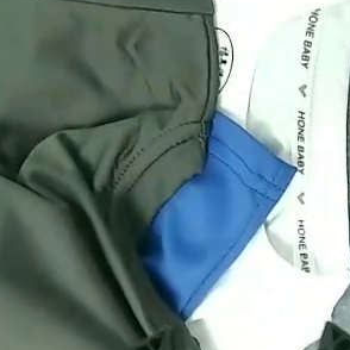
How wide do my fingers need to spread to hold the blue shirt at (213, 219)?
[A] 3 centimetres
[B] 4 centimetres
[B] 4 centimetres
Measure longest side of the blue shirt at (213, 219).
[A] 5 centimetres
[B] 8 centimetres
[B] 8 centimetres
